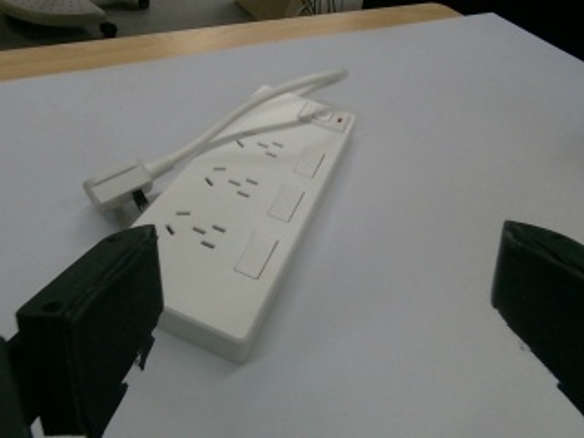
Which is further into the scene, the point at (106, 309) or the point at (210, 134)? Answer in JSON.
Answer: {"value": "point at (210, 134)"}
Which is further into the scene, the point at (185, 291) or the point at (342, 119)? Answer in JSON.
Answer: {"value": "point at (342, 119)"}
Which is further into the scene, the point at (287, 382) or the point at (407, 292)? Answer in JSON.
Answer: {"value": "point at (407, 292)"}
Give the depth of the point at (166, 354) relative to the camera. Report lengths in inches. Roughly is fine. Answer in JSON.
Answer: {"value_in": 8}
How far from the point at (106, 309) is the point at (166, 354) in inches? Roughly is fine. Answer in JSON.
Answer: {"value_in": 5}
